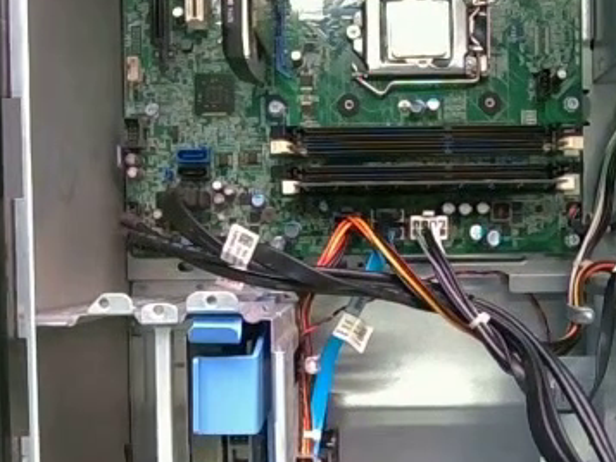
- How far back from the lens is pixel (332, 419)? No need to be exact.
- 38 cm
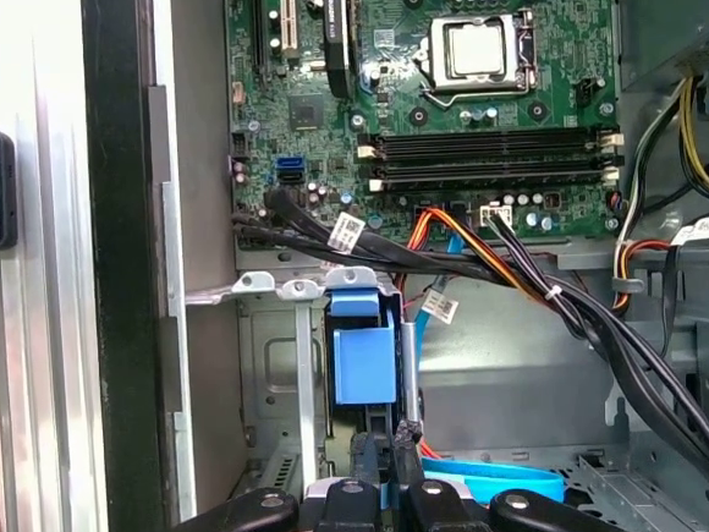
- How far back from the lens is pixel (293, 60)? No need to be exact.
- 31 cm
